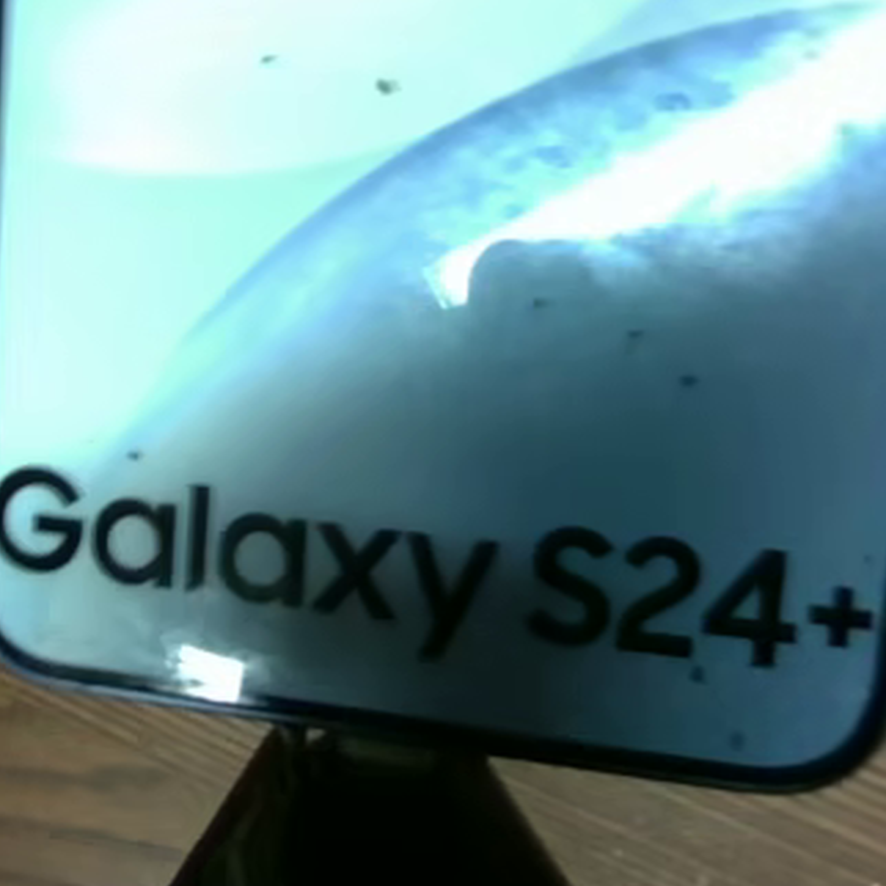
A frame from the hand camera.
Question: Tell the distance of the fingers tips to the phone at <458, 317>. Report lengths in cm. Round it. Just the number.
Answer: 5

